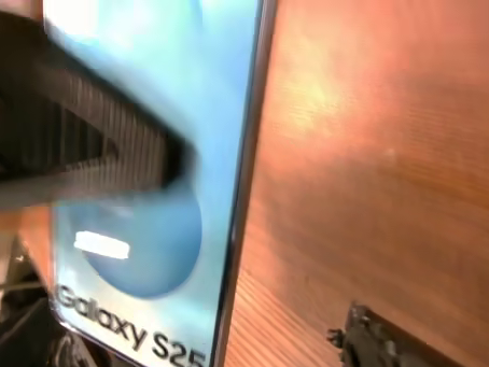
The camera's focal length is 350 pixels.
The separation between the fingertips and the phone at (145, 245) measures 26 millimeters.
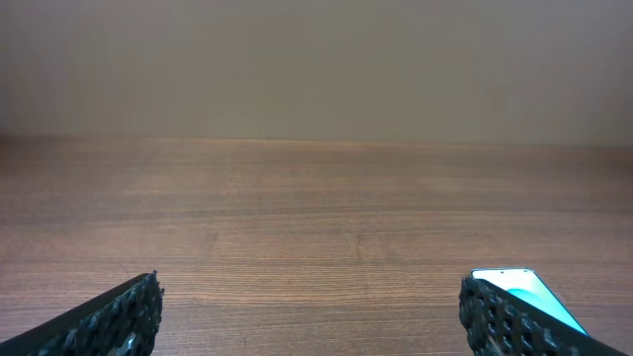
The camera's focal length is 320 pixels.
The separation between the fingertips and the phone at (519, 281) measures 308 millimeters.
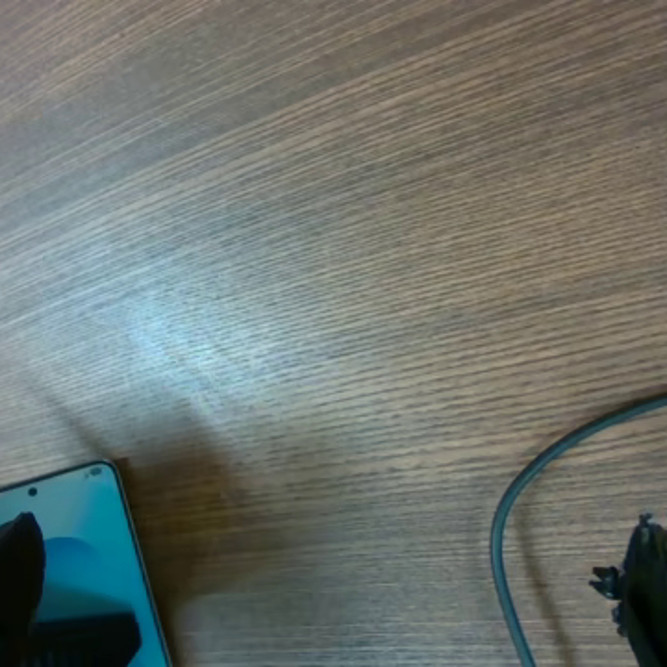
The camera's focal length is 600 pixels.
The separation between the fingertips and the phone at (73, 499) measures 188 millimeters.
